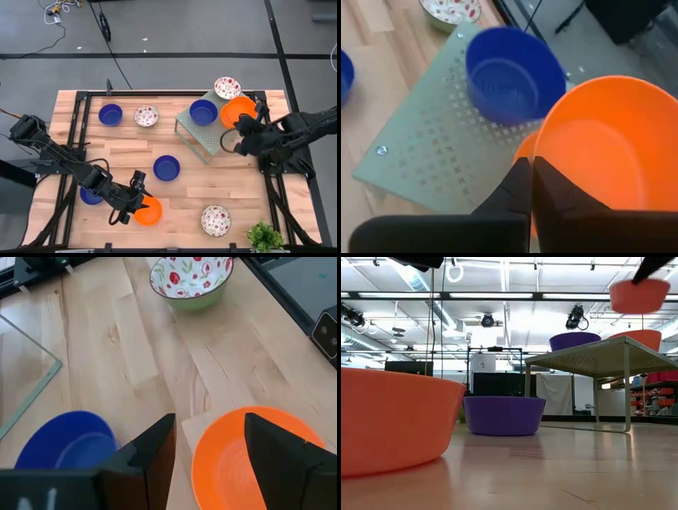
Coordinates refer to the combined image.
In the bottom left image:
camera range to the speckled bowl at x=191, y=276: 37 cm
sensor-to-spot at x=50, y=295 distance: 49 cm
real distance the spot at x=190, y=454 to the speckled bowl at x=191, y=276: 28 cm
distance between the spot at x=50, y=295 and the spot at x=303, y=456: 54 cm
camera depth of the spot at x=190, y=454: 25 cm
